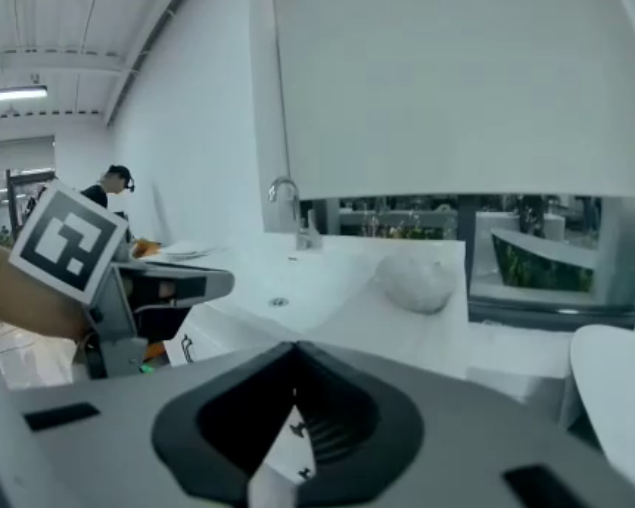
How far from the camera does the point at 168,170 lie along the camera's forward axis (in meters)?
1.406

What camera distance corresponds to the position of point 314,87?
812mm

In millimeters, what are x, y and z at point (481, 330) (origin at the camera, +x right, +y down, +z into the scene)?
(640, 310, 769)

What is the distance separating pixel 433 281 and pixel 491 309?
0.731 meters

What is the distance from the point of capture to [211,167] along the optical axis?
1.078 m

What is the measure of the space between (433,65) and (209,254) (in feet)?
3.581

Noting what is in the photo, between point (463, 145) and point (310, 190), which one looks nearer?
point (463, 145)

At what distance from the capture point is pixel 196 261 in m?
0.806

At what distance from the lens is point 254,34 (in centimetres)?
72.8

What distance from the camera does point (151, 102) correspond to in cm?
141.9

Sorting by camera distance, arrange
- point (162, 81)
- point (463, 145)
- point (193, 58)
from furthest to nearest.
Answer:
point (162, 81), point (193, 58), point (463, 145)

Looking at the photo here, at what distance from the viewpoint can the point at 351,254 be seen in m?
0.678

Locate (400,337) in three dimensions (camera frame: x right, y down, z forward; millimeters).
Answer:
(114, 117, 297)

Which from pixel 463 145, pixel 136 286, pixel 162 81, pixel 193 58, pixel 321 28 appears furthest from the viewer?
pixel 162 81

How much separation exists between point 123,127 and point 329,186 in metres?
3.228

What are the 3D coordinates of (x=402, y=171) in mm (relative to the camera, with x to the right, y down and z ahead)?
(309, -288, 740)

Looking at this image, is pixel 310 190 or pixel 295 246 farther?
pixel 310 190

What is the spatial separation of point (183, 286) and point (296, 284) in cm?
53.7

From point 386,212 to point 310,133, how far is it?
24.75 inches

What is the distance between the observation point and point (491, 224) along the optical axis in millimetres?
1174

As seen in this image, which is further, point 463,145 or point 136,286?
point 463,145

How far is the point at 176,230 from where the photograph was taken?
1524 millimetres

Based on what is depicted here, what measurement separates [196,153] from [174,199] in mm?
498
